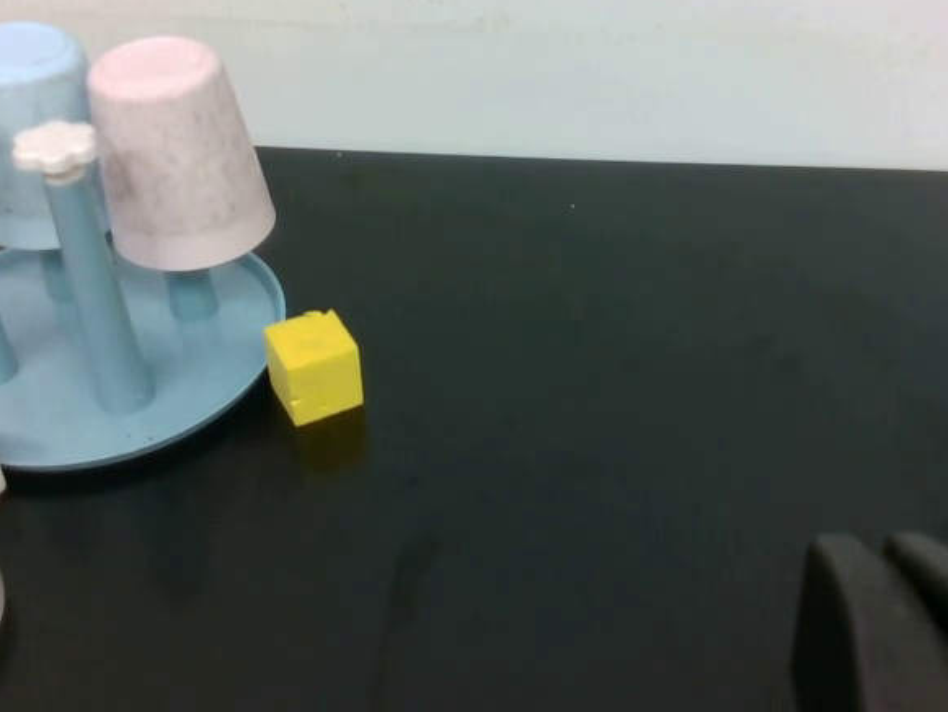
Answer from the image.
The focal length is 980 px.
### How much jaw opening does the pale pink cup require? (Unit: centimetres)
I'd put it at 5.6 cm.

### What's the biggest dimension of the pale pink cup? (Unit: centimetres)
About 8.9 cm, I think.

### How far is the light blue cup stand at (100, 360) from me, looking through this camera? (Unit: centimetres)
Close to 37.7 cm.

